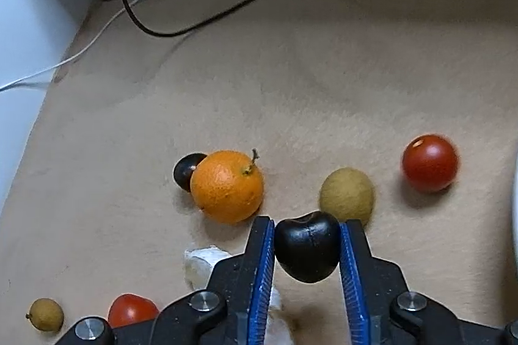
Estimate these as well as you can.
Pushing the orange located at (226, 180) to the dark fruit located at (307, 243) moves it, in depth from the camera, closer
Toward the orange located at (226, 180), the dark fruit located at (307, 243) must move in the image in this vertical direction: up.
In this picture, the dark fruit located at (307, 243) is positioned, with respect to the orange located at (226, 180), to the right.
